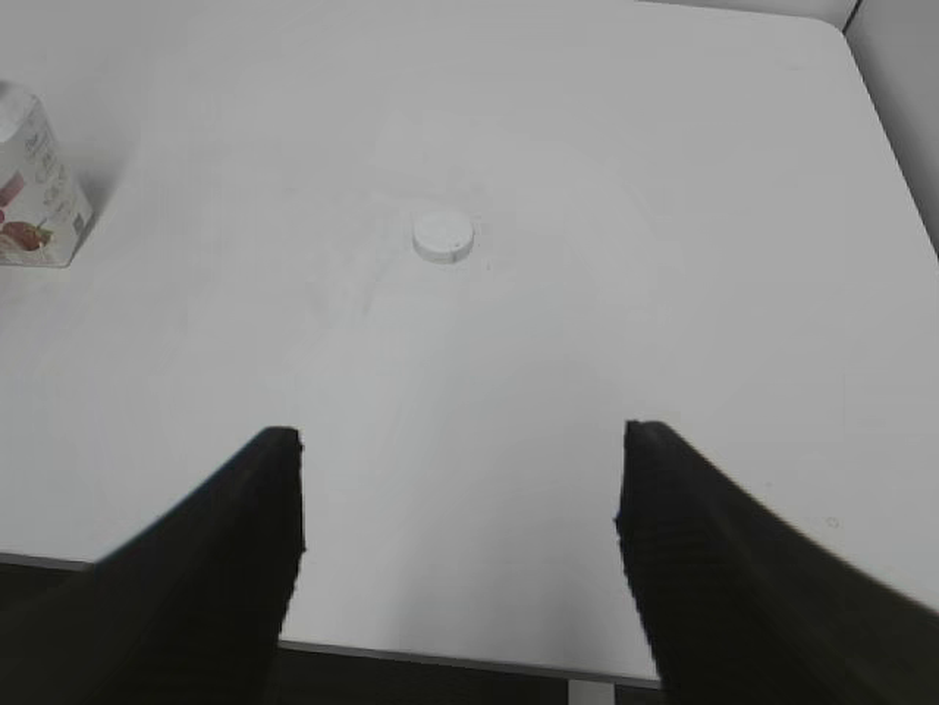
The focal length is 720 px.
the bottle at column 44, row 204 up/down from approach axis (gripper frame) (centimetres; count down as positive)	3.5
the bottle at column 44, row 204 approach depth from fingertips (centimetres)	31.1
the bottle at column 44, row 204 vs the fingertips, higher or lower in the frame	higher
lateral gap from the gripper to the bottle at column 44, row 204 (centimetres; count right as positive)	-23.4
